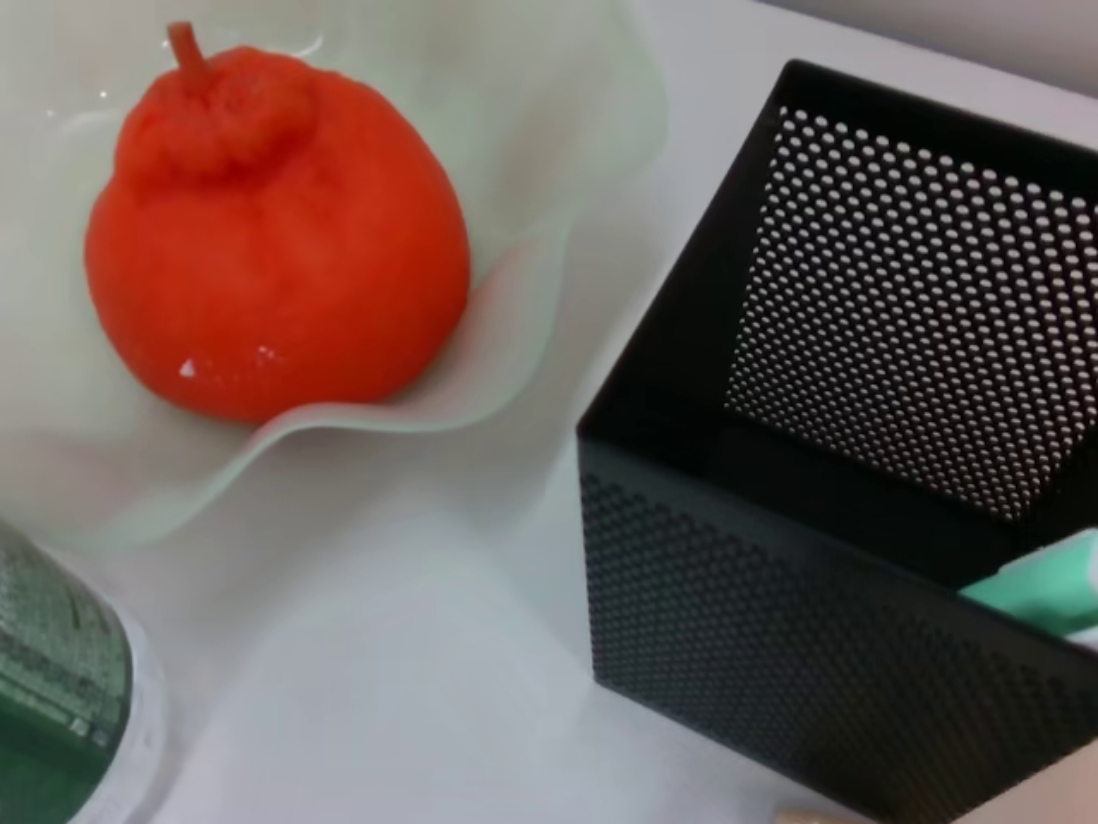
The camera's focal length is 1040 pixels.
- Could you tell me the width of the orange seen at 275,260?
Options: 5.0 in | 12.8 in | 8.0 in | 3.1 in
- 3.1 in
